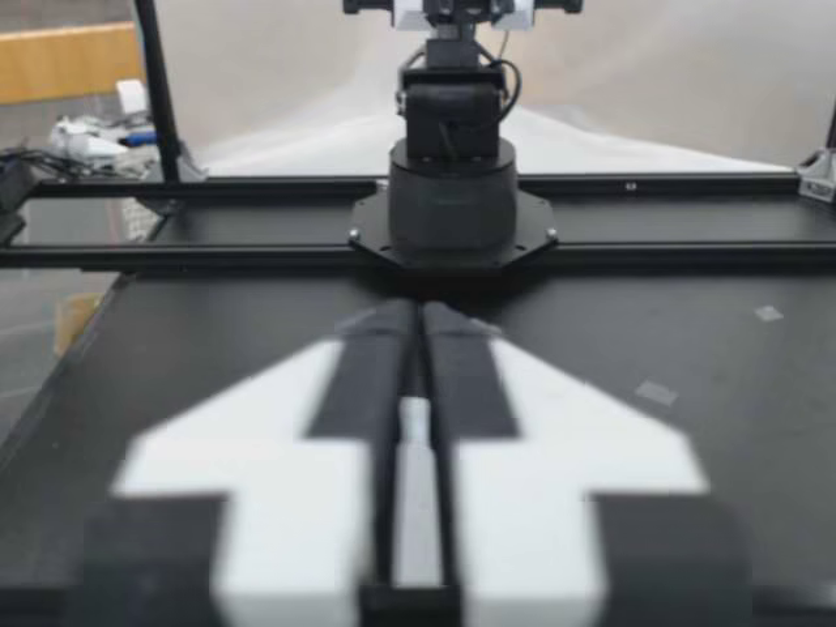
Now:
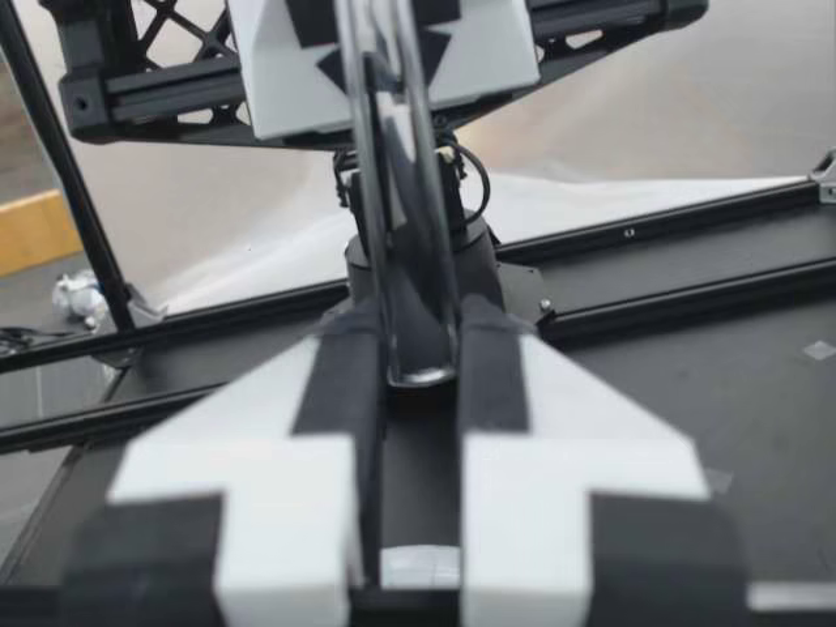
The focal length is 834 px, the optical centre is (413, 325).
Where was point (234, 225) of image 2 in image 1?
[281, 106]
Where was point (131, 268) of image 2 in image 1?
[184, 127]
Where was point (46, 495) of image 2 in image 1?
[100, 308]
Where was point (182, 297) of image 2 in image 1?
[223, 162]
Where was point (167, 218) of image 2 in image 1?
[224, 88]
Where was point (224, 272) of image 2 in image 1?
[263, 147]
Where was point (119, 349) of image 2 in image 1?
[162, 198]
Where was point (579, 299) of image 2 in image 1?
[577, 234]
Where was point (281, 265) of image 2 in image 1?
[316, 152]
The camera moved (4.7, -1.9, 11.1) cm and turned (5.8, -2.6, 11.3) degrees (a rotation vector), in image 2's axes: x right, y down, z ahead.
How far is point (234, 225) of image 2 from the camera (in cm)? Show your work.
In image 1: (281, 106)
Lens distortion: small
Corrected for the turn = (281, 106) rotated by (-5.8, 2.6, -11.3) degrees = (290, 220)
Parallax in x = 290 - 234 = 56 px
Pixels from centre = 290 - 413 = -123 px
Depth = (focal length * move right - pixels from centre * move ahead) / parallax = (834 * 4.7 - (-123) * 11.1) / 56 = (3919.8 - (-1365.3)) / 56 = 5285.1 / 56 = 94.4 cm
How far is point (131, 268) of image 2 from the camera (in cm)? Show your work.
In image 1: (184, 127)
Lens distortion: small
Corrected for the turn = (184, 127) rotated by (-5.8, 2.6, -11.3) degrees = (202, 259)
Parallax in x = 202 - 131 = 71 px
Pixels from centre = 202 - 413 = -211 px
Depth = (focal length * move right - pixels from centre * move ahead) / parallax = (834 * 4.7 - (-211) * 11.1) / 71 = (3919.8 - (-2342.1)) / 71 = 6261.9 / 71 = 88.2 cm
